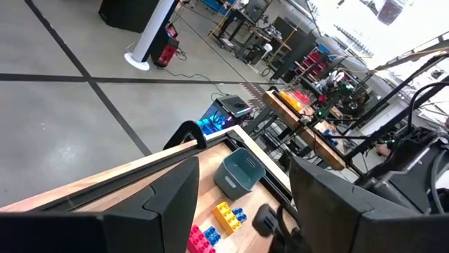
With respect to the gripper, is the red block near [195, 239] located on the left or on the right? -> For the red block near [195, 239], it's left.
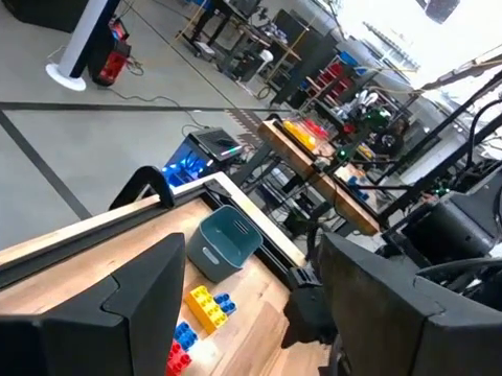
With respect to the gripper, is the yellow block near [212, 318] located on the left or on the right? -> For the yellow block near [212, 318], it's left.
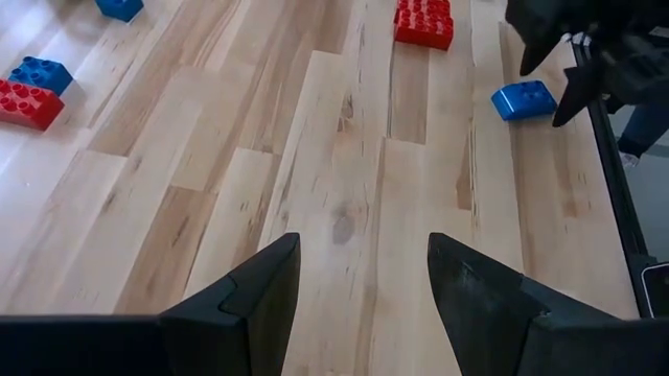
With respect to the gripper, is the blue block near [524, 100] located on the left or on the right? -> For the blue block near [524, 100], it's right.
